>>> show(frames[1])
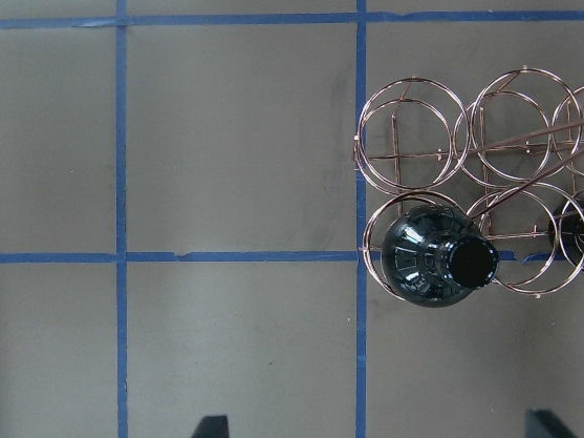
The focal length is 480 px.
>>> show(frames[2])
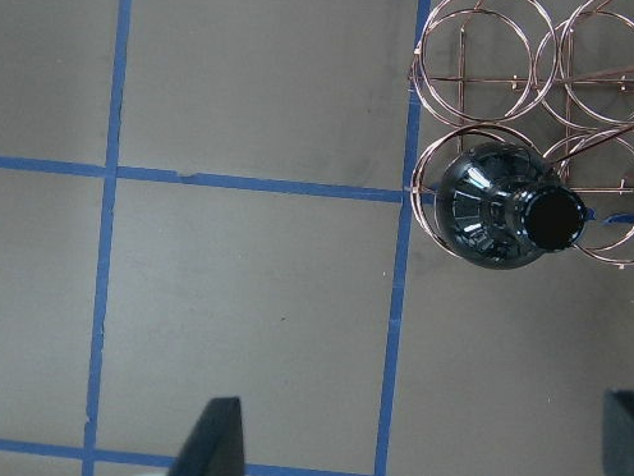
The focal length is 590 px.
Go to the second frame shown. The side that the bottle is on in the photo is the right.
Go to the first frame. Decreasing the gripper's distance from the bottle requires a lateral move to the right.
